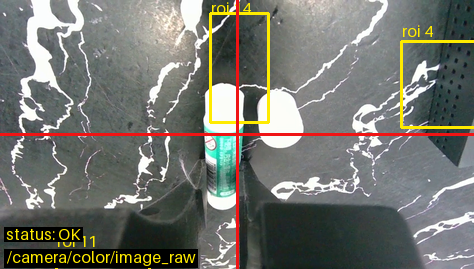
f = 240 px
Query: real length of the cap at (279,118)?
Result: 2.9 centimeters.
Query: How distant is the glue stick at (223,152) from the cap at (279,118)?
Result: 3.2 centimeters.
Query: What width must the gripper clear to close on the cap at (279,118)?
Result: 2.0 centimeters.
